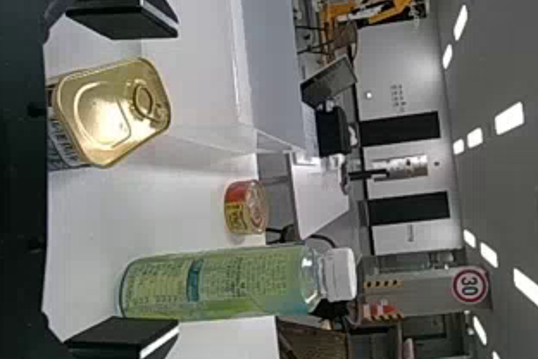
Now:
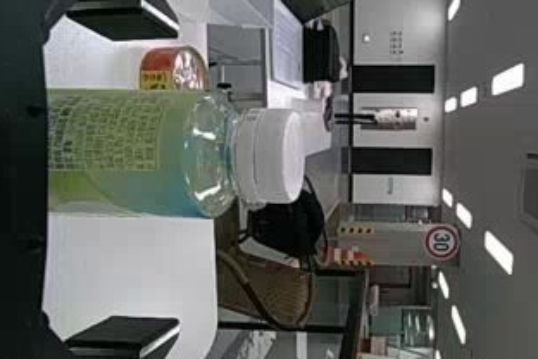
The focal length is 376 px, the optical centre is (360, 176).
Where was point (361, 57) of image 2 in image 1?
[366, 113]
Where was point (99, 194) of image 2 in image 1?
[257, 307]
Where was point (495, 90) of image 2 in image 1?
[499, 129]
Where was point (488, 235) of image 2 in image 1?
[517, 272]
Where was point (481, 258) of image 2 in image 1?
[514, 296]
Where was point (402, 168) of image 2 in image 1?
[420, 214]
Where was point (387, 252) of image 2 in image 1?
[416, 302]
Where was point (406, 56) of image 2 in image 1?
[408, 106]
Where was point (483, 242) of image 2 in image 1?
[513, 280]
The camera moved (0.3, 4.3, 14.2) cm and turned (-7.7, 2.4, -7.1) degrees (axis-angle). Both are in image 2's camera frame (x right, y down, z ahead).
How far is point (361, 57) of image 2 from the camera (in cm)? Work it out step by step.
Same point in image 1: (366, 113)
Lens distortion: small
Without the rotation = (366, 113) rotated by (7.7, -2.4, 7.1) degrees = (361, 60)
Disparity in y = 60 − 57 = 3 px, too small to triangulate
Depth by eye ≈ 786.9 cm
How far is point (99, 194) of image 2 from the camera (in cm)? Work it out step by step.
Same point in image 1: (257, 307)
Lens distortion: small
Without the rotation = (257, 307) rotated by (7.7, -2.4, 7.1) degrees = (232, 240)
Disparity in x = 232 − 99 = 133 px
Pixels from centre = 232 − 360 = -128 px
Depth = (focal length × move right − pixels from centre × move ahead) ÷ disparity = (376 × 0.3 − (-128) × 14.2) ÷ 133 = (112.8 − (-1817.6)) ÷ 133 = 1930.4 ÷ 133 = 14.5 cm
